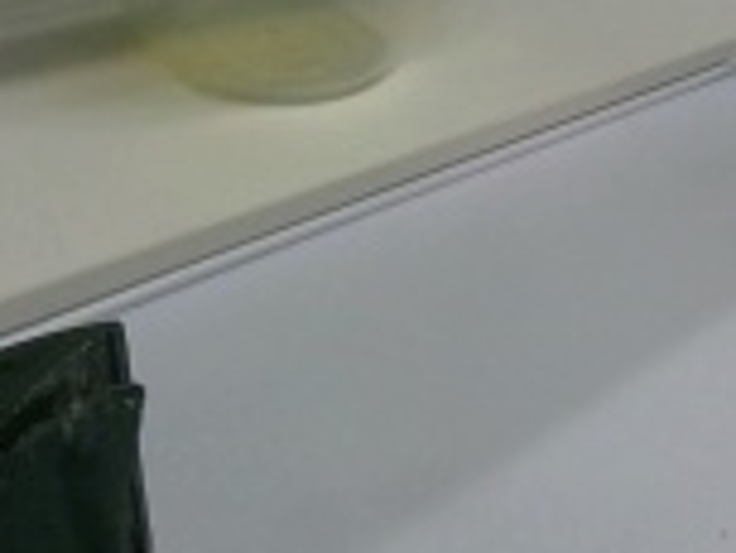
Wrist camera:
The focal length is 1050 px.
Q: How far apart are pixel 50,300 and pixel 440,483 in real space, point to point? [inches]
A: 3.6 inches.
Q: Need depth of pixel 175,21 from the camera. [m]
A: 0.286 metres.
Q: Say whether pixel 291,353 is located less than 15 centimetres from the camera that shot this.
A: No.
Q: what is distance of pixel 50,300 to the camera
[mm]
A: 234 millimetres.
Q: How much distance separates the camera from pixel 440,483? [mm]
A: 215 millimetres.
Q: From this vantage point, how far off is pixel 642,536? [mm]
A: 207 millimetres.
